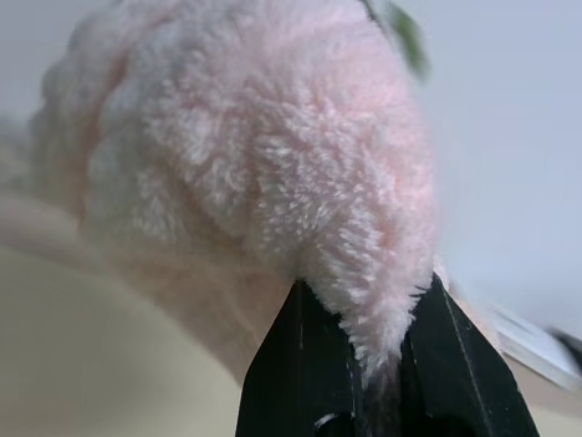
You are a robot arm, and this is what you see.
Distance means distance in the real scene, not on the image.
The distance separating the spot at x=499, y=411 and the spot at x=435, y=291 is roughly 1.8 centimeters.
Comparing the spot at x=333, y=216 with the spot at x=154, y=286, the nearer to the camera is the spot at x=333, y=216.
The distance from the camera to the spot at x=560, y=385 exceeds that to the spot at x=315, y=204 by 60.2 centimeters.
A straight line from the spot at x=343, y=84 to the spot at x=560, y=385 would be 74.9 centimeters long.
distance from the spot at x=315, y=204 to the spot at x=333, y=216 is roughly 0.3 centimeters
